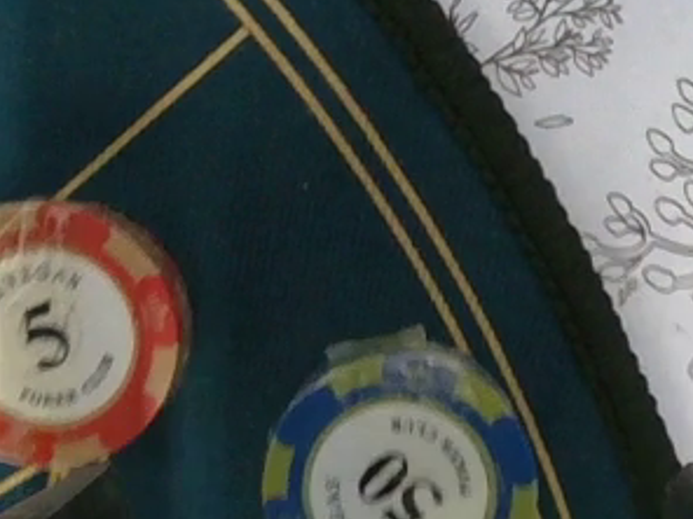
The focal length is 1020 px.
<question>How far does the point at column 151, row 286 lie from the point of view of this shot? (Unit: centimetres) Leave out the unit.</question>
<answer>15.1</answer>
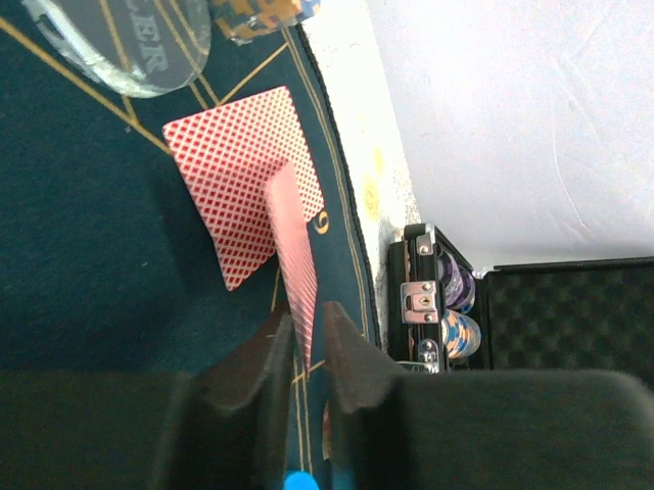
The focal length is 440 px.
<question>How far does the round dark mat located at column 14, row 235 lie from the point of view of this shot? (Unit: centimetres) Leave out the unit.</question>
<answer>9.6</answer>
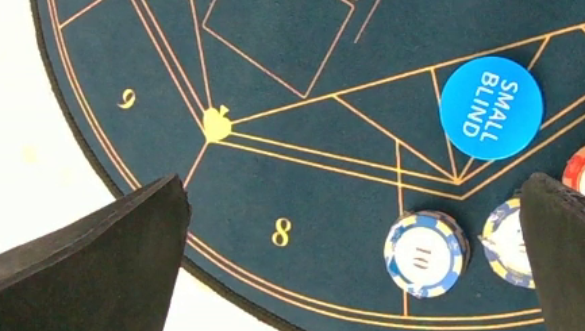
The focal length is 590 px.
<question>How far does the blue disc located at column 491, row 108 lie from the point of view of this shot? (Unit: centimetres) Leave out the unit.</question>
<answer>27.3</answer>
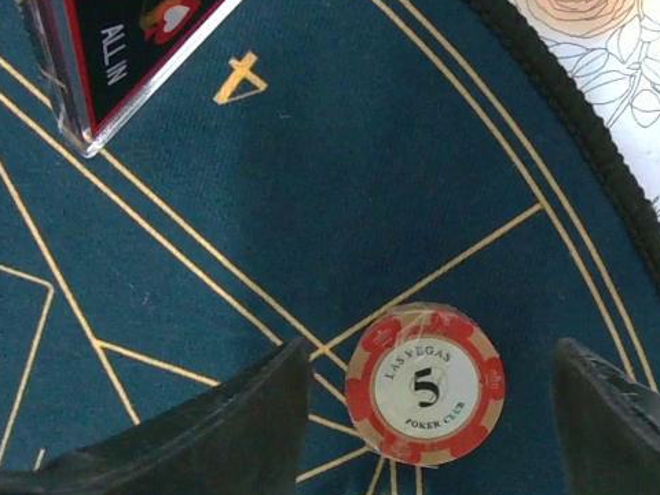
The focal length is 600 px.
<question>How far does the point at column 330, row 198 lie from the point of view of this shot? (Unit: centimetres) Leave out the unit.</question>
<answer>16.0</answer>
